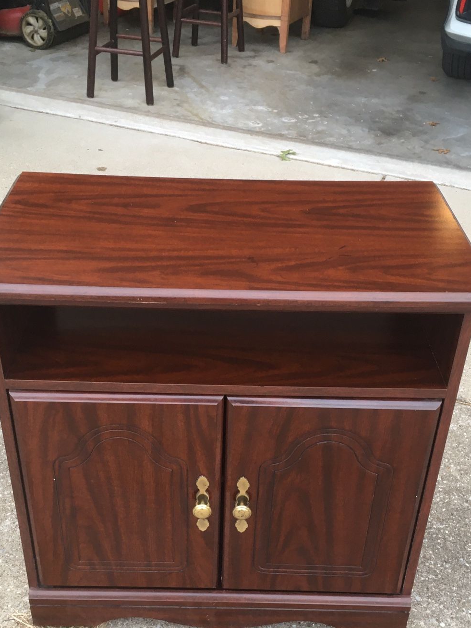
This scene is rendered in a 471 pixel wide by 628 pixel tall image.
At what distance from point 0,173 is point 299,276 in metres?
3.04

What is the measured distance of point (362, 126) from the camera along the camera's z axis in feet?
15.4

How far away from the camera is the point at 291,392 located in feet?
4.54

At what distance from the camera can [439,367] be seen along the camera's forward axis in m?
1.47

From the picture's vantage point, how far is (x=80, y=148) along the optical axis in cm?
424

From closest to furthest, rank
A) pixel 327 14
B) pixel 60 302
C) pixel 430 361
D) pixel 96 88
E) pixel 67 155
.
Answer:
pixel 60 302
pixel 430 361
pixel 67 155
pixel 96 88
pixel 327 14

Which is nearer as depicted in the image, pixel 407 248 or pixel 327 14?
pixel 407 248

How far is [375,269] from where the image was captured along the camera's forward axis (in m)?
1.37

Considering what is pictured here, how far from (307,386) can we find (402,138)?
347cm

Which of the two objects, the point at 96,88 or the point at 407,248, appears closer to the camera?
the point at 407,248

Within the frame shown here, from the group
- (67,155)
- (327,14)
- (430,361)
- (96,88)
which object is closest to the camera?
(430,361)

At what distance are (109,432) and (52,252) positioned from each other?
37 centimetres

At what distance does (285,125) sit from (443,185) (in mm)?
1176

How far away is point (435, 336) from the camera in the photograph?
1.53 meters

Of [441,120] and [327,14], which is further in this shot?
[327,14]

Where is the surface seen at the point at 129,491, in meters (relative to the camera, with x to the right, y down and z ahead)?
(-0.22, 0.37, 1.51)

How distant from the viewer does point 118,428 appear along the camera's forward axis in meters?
1.42

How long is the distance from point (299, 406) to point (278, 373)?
0.08 meters

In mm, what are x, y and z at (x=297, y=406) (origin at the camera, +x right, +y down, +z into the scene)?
(118, 177, 1389)

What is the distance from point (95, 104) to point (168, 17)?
8.36 ft

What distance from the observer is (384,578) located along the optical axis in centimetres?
163

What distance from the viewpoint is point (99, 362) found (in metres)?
1.45

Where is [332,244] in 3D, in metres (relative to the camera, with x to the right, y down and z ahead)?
(0.19, -0.14, 1.47)
